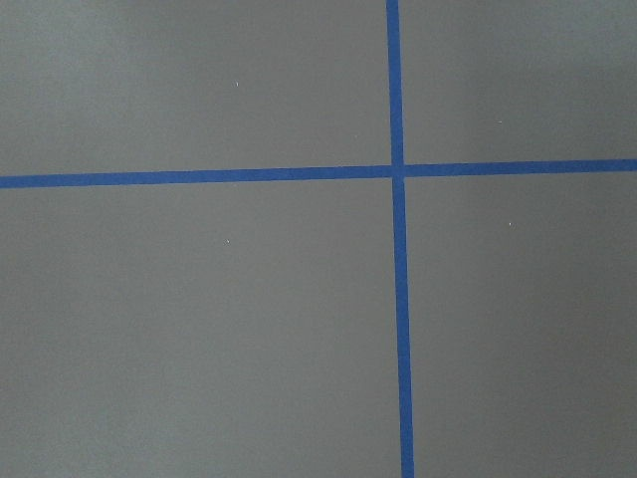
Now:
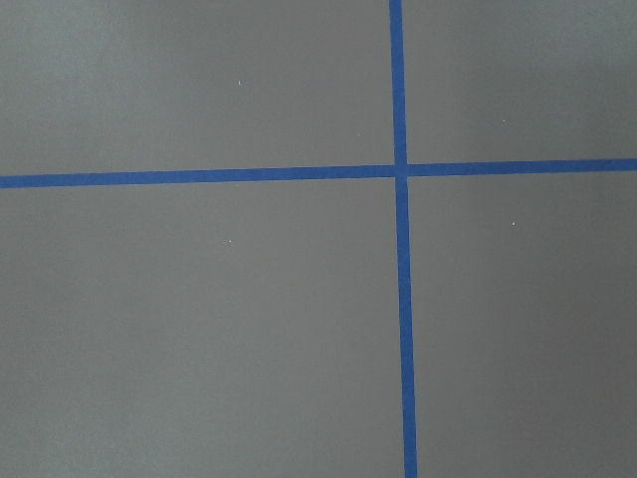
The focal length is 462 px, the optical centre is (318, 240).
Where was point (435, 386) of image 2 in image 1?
[432, 386]
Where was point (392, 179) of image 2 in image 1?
[389, 180]
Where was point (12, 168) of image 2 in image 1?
[11, 169]
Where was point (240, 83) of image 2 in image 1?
[238, 83]
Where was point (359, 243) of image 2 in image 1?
[357, 243]
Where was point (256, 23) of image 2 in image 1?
[254, 24]
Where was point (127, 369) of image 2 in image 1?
[126, 369]
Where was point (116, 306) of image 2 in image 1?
[115, 306]
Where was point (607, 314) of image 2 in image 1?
[603, 314]
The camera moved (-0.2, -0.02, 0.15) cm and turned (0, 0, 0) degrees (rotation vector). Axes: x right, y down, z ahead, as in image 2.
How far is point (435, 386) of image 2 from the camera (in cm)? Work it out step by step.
Same point in image 1: (432, 386)
Lens distortion: small
Corrected for the turn = (432, 386) rotated by (0, 0, 0) degrees = (432, 386)
Disparity in x = 432 - 435 = -3 px, too small to triangulate
Depth: about 37.4 cm
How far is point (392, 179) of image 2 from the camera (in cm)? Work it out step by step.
Same point in image 1: (389, 180)
Lens distortion: small
Corrected for the turn = (389, 180) rotated by (0, 0, 0) degrees = (389, 180)
Disparity in x = 389 - 392 = -3 px, too small to triangulate
Depth: about 37.7 cm
